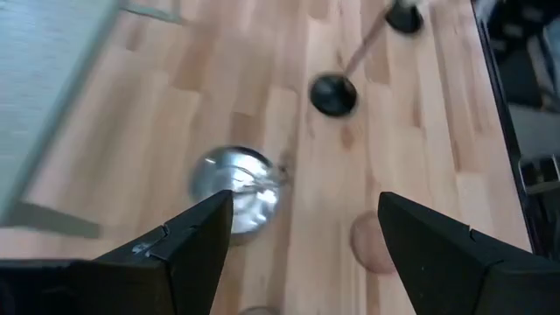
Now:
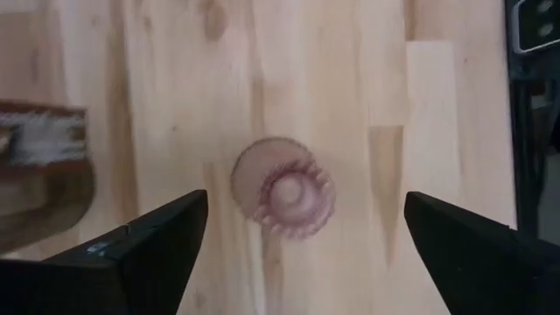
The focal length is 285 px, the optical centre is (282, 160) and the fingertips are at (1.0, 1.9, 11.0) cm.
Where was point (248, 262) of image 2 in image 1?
[356, 298]
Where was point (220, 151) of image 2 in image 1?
[344, 214]
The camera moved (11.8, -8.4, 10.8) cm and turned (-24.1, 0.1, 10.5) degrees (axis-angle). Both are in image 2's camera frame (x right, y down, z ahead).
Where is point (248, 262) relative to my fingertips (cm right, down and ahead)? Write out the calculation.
Same point in image 1: (356, 298)
Lens distortion: small
With the camera's turn undone = (356, 298) rotated by (24.1, -0.1, -10.5) degrees = (360, 155)
Disparity in x = 360 - 248 = 112 px
Pixels from centre = 360 - 282 = 78 px
Depth = (focal length * move right - pixels from centre * move ahead) / disparity = (285 * 11.8 - 78 * 10.8) / 112 = (3363 - 842.4) / 112 = 2520.6 / 112 = 22.5 cm
Right of the camera = (x - centre x) * depth / focal length = (248 - 282) * 22.5 / 285 = -2.7 cm
Down from the camera = (y - centre y) * depth / focal length = (262 - 160) * 22.5 / 285 = 8.1 cm
From the fingertips = (right, down, depth) - fingertips = (-2.7, 8.1, 22.5) - (1.0, 1.9, 11.0) = (-3.7, 6.2, 11.5) cm
Is that point where the fingertips would close? no
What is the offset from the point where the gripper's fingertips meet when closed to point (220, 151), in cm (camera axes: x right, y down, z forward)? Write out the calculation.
Same point in image 1: (344, 214)
Lens distortion: small
With the camera's turn undone = (344, 214) rotated by (24.1, -0.1, -10.5) degrees = (342, 80)
Disparity in x = 342 - 220 = 122 px
Pixels from centre = 342 - 282 = 60 px
Depth = (focal length * move right - pixels from centre * move ahead) / disparity = (285 * 11.8 - 60 * 10.8) / 122 = (3363 - 648) / 122 = 2715 / 122 = 22.3 cm
Right of the camera = (x - centre x) * depth / focal length = (220 - 282) * 22.3 / 285 = -4.9 cm
Down from the camera = (y - centre y) * depth / focal length = (151 - 160) * 22.3 / 285 = -0.7 cm
From the fingertips = (right, down, depth) - fingertips = (-4.9, -0.7, 22.3) - (1.0, 1.9, 11.0) = (-5.9, -2.6, 11.3) cm
Is that point where the fingertips would close? no
